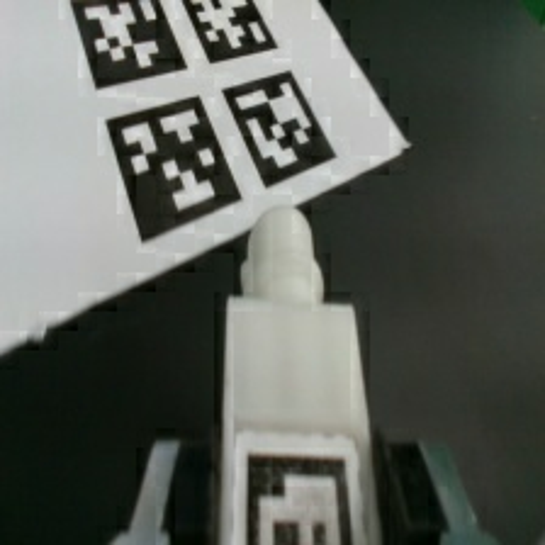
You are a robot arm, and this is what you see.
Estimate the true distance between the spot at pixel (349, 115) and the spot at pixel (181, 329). 13.2 cm.
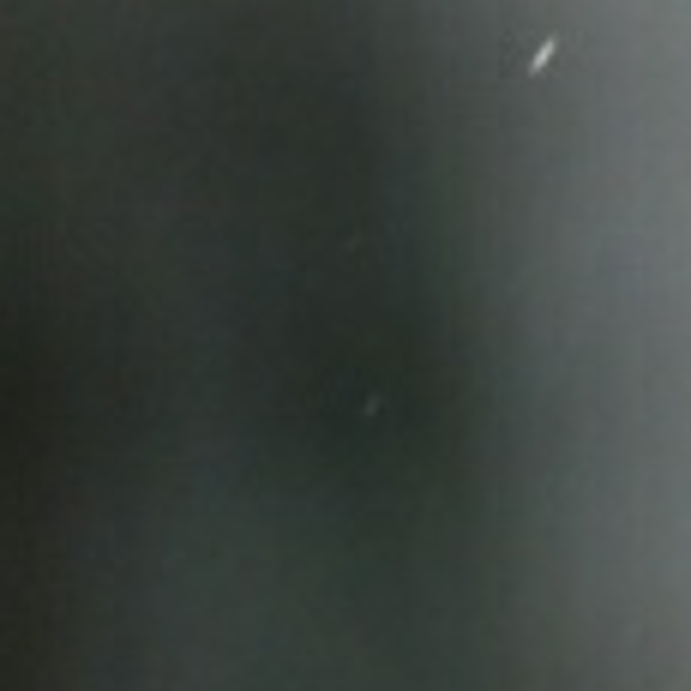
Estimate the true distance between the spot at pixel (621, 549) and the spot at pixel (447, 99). 3.8 cm.
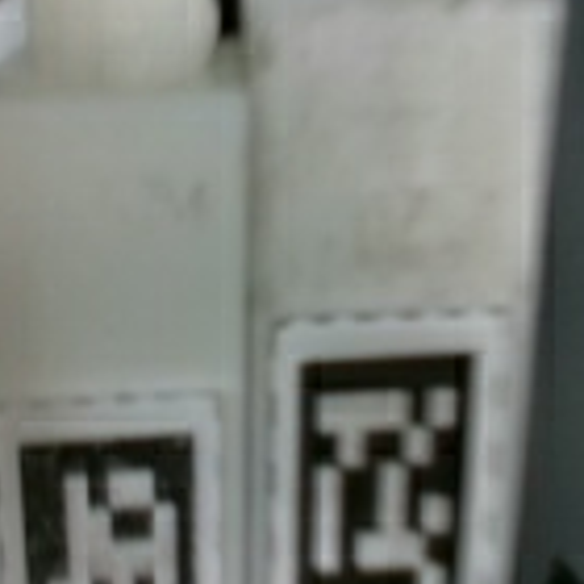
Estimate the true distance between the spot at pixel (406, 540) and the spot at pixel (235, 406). 2.3 cm.
